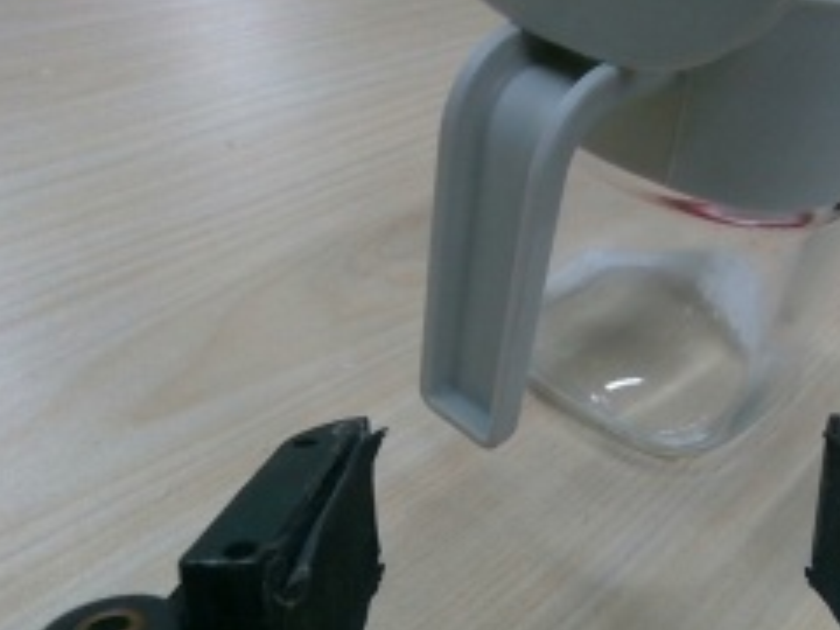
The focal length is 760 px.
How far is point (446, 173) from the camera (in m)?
0.121
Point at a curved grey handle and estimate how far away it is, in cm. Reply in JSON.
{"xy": [530, 92], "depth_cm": 11.3}
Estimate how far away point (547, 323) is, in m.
0.214
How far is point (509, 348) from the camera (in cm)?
13.2
